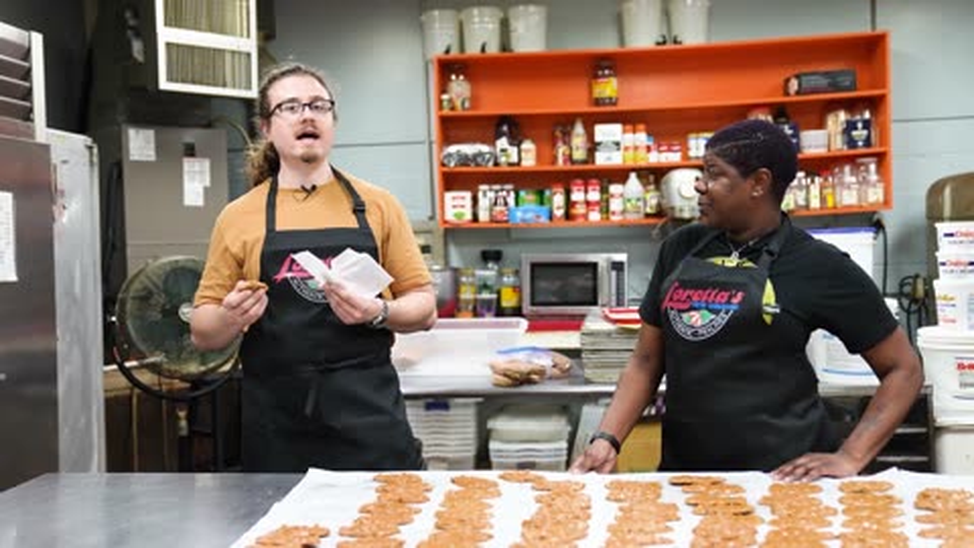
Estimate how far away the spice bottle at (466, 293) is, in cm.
549.2
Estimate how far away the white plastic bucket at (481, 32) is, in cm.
539.5
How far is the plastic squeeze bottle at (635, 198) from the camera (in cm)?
533.6
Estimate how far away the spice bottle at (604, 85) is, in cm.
533.2
